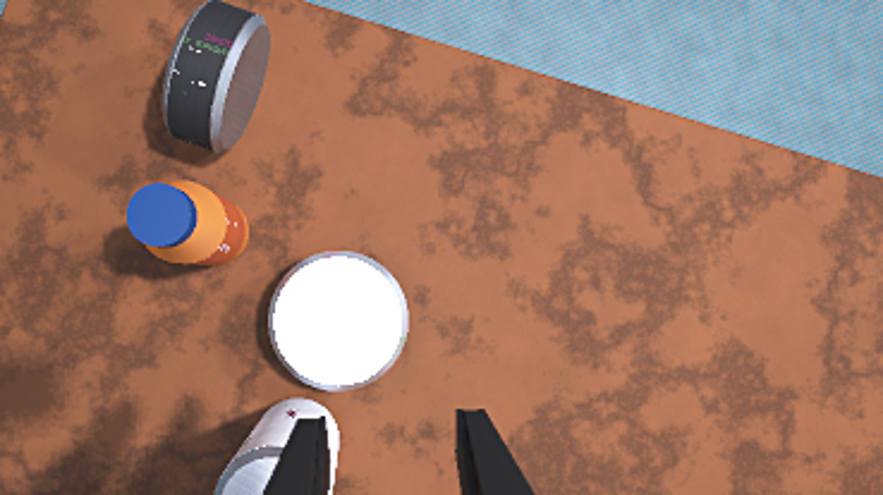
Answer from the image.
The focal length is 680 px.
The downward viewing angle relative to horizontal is 83 degrees.
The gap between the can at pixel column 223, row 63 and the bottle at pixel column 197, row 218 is 2.4 centimetres.
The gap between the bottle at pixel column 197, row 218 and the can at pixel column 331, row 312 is 3.4 centimetres.
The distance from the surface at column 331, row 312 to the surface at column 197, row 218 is 11.0 centimetres.
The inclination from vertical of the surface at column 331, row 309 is 90 degrees.
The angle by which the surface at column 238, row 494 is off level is 1 degree.
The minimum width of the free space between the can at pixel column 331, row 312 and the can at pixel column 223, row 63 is 8.1 centimetres.
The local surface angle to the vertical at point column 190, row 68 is 78 degrees.
